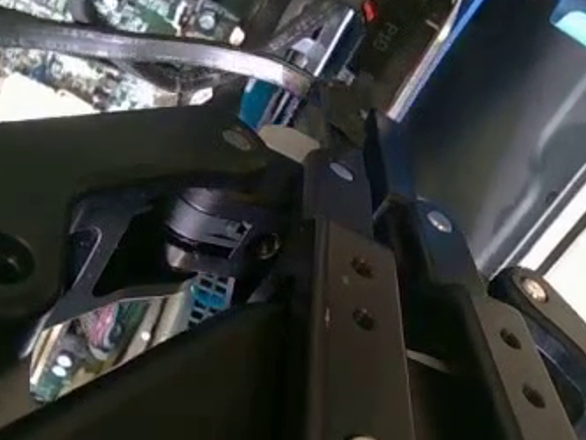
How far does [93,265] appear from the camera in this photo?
95 millimetres

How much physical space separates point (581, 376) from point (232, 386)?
0.181 ft

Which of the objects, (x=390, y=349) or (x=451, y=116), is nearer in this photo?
(x=390, y=349)

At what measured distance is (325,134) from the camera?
0.445ft

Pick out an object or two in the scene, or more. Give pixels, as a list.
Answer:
- flat black cable (79, 32)

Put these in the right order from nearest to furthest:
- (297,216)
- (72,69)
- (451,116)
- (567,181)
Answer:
(297,216)
(567,181)
(451,116)
(72,69)

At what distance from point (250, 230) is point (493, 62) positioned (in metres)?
0.17

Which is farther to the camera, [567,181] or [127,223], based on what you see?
[567,181]

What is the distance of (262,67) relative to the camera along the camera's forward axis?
0.15m

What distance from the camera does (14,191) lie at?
7.9 centimetres

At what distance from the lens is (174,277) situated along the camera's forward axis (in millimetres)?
106

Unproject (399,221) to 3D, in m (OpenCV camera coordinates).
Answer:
(0.019, 0.000, 0.125)

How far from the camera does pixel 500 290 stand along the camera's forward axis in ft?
0.37

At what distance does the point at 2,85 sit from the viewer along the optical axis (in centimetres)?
31.7

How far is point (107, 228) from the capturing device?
0.10 m

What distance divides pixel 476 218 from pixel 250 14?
143 millimetres

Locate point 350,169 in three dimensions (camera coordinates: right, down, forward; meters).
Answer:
(0.010, -0.009, 0.123)

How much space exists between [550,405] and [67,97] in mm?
280
